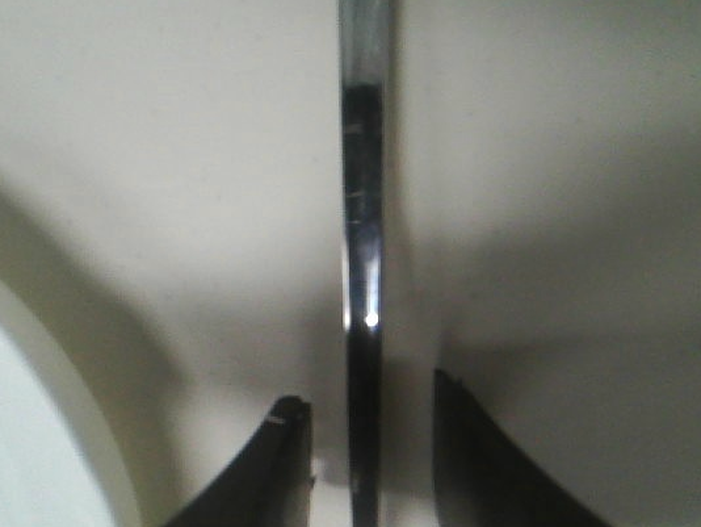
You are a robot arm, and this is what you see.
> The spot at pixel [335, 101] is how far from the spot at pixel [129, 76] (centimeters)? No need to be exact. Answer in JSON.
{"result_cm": 4}
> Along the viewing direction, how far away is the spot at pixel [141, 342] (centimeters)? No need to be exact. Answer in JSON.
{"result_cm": 13}
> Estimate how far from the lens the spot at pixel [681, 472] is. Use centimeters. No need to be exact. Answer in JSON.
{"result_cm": 12}
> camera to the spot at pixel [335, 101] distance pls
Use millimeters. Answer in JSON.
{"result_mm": 115}
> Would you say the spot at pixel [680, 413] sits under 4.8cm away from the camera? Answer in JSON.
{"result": false}
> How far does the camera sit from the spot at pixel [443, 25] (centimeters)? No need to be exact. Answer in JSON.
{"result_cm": 11}
